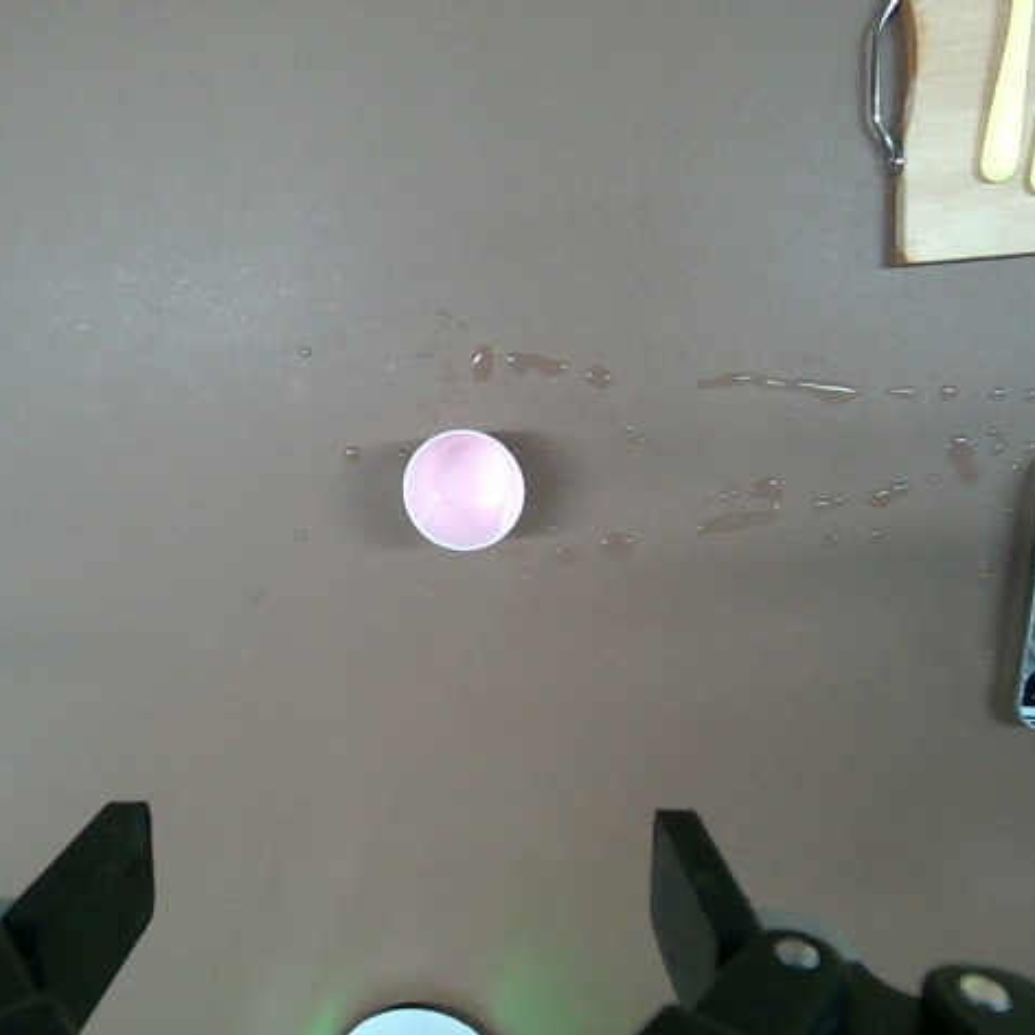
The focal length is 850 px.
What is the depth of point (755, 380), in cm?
59.2
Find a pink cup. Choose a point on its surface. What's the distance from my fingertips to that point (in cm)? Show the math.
Where the fingertips would meet: pixel (405, 856), depth ≈ 16.4 cm
Pink cup: pixel (463, 490), depth ≈ 56.0 cm
Forward = object depth - fingertip depth = 56.0 - 16.4 = 39.6 cm
Right of the fingertips ≈ 1.4 cm
Down from the fingertips ≈ -9.2 cm
Total distance = sqrt(forward^2 + right^2 + down^2) = sqrt(39.6^2 + 1.4^2 + (-9.2)^2) = 40.7 cm
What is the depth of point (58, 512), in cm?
64.4
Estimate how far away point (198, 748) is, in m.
0.680
